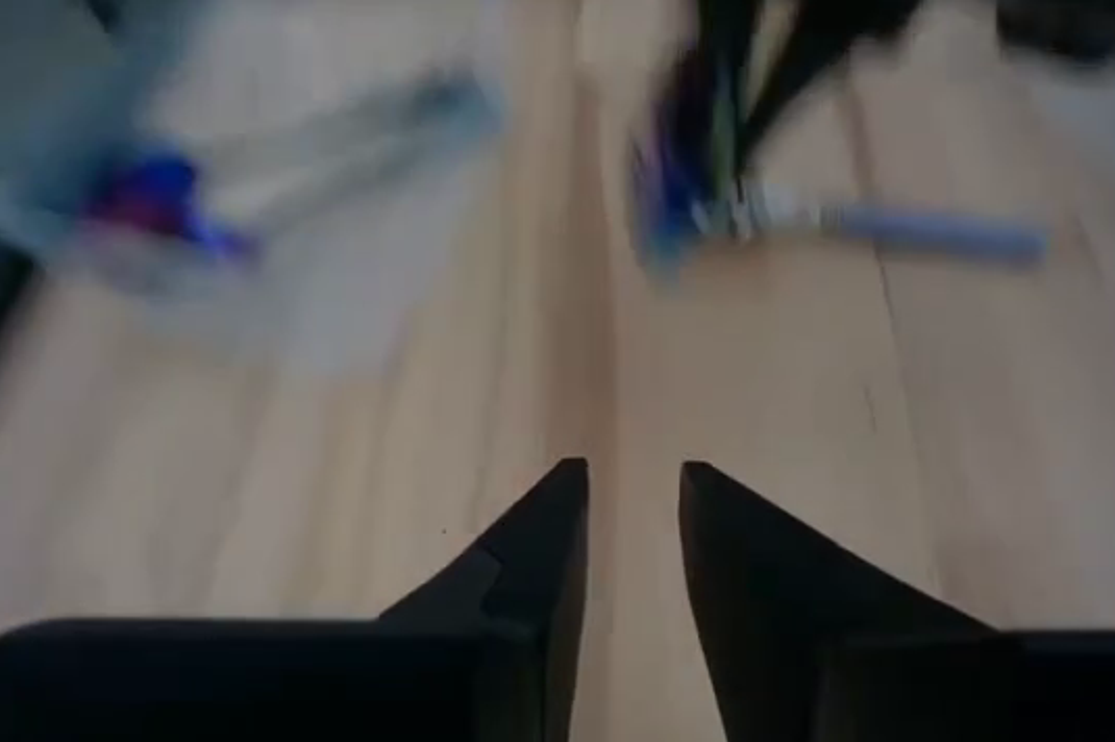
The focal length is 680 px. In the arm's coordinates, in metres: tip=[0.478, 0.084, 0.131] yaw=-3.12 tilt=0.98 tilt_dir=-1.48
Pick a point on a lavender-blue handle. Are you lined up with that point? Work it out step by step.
Lavender-blue handle: at (988, 240)
Going straight down, the gripper lands at: (656, 679)
Gap right in the picture ≈ 0.155 m
Gap up in the picture ≈ 0.174 m
Picture right, in the arm's axes = (cos(yaw), sin(yaw)) = (cos(-3.12), sin(-3.12)) = (-1.000, -0.022)
Picture up, in the arm's axes = (-sin(yaw), cos(yaw)) = (0.022, -1.000)
Move = gap right × picture right + gap up × picture up = 0.155 × (-1.000, -0.022) + 0.174 × (0.022, -1.000) = (-0.151, -0.177) m
Target = tip + move = (0.478, 0.084) + (-0.151, -0.177) = (0.327, -0.093) m
Length of the move = √((-0.151)² + (-0.177)²) = 0.233 m
Lined up (within 0.02 m)? 0.233 ≥ 0.02, so no
